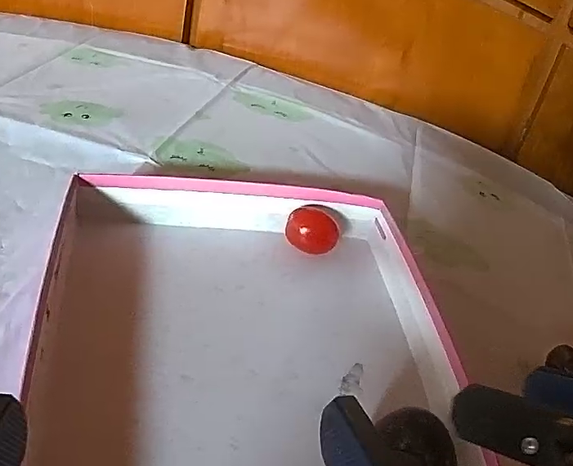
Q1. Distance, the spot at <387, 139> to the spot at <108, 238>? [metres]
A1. 0.280 metres

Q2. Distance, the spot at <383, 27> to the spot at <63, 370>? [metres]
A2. 0.442 metres

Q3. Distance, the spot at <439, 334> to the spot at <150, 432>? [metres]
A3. 0.142 metres

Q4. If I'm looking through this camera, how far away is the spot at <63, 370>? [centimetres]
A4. 19.1 centimetres

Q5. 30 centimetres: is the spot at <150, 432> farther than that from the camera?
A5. no

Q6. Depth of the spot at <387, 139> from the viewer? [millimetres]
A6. 446 millimetres

